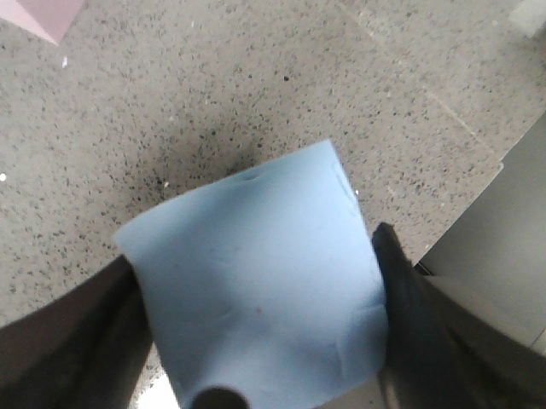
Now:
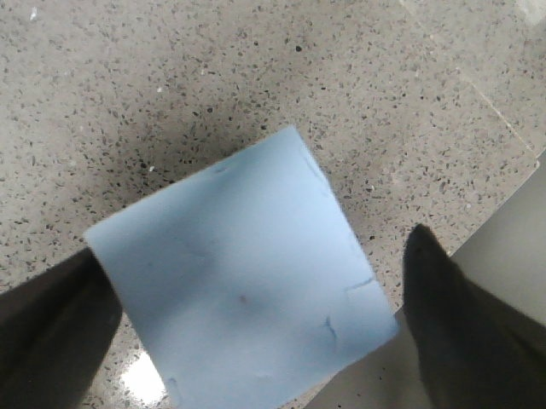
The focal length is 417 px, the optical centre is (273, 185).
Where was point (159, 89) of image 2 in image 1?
[171, 118]
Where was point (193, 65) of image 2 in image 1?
[198, 96]
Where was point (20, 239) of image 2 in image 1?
[57, 248]
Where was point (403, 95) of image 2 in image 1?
[378, 112]
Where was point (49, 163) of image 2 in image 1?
[81, 183]
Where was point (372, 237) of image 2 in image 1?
hidden
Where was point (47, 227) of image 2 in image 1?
[80, 237]
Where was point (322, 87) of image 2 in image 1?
[308, 109]
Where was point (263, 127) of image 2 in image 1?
[259, 145]
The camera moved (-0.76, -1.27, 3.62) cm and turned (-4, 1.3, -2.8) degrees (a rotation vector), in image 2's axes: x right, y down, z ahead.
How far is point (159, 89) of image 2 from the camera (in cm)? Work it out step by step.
Same point in image 1: (171, 118)
Lens distortion: small
With the camera's turn undone = (171, 118) rotated by (4, -1.3, 2.8) degrees = (164, 82)
Shift in y = 82 - 89 = -7 px, too small to triangulate
Depth ~ 21.8 cm
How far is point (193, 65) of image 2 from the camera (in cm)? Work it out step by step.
Same point in image 1: (198, 96)
Lens distortion: small
With the camera's turn undone = (198, 96) rotated by (4, -1.3, 2.8) degrees = (192, 61)
Shift in y = 61 - 65 = -4 px, too small to triangulate
Depth ~ 22.1 cm
